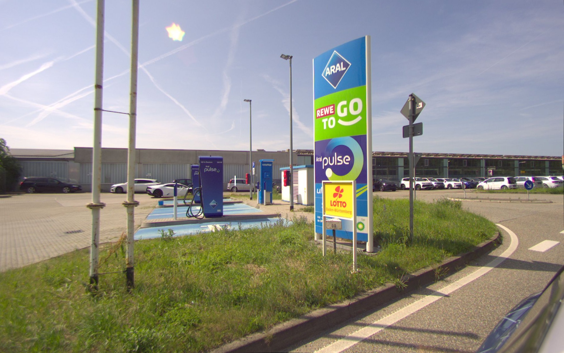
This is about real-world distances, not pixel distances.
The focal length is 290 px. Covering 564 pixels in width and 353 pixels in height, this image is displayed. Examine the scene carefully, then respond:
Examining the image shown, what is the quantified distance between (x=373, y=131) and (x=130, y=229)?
27.1ft

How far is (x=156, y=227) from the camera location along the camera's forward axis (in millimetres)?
9704

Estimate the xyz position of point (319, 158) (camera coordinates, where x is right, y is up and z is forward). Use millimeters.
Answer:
(871, 299, 6165)

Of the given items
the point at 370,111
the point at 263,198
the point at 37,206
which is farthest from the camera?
the point at 37,206

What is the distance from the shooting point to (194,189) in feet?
35.1

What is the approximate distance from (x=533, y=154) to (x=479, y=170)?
12235 mm

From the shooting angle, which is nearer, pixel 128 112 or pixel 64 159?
pixel 128 112

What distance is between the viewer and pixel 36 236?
8.93m

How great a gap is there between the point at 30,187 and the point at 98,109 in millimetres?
31382

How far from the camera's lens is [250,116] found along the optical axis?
1849cm

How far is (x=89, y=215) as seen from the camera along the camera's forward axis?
44.3 feet

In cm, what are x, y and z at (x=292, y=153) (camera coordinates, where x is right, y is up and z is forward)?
(58, 76, 1196)

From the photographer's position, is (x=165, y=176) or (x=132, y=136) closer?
(x=132, y=136)

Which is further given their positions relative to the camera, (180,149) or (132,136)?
(180,149)

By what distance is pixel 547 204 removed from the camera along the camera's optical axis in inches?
613

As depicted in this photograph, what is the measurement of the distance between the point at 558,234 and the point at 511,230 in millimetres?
926

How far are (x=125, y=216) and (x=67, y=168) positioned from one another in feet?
75.0

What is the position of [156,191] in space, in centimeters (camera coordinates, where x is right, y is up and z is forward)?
(-1006, -143, 2408)

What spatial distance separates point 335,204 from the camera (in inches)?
167

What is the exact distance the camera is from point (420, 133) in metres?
5.41

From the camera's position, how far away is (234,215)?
36.6 feet

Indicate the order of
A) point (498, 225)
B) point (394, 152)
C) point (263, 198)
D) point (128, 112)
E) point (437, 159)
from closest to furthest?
1. point (128, 112)
2. point (498, 225)
3. point (263, 198)
4. point (394, 152)
5. point (437, 159)

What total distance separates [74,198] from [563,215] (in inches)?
1134
